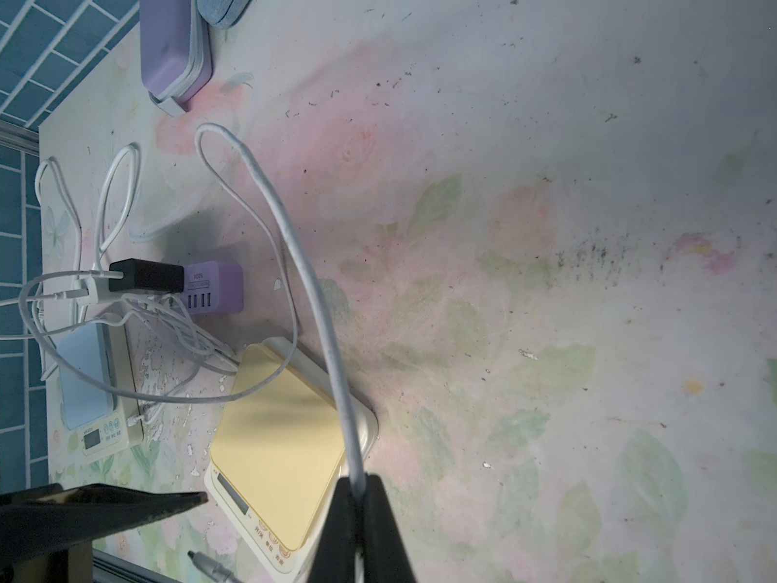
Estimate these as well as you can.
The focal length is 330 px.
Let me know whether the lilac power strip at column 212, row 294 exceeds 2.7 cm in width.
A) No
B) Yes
B
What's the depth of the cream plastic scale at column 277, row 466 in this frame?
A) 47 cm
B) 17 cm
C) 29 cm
C
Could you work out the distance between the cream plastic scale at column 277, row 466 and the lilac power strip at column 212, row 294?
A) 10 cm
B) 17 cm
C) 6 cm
B
